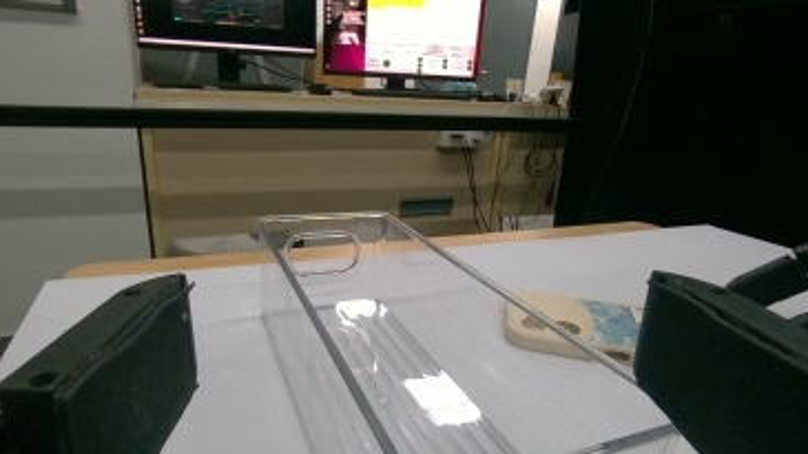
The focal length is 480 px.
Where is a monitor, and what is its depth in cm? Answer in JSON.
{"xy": [397, 38], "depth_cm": 180.2}
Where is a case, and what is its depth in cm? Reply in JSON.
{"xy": [472, 432], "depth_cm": 24.3}
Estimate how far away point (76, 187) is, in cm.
127.0
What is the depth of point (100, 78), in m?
1.204
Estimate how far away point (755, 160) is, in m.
1.289
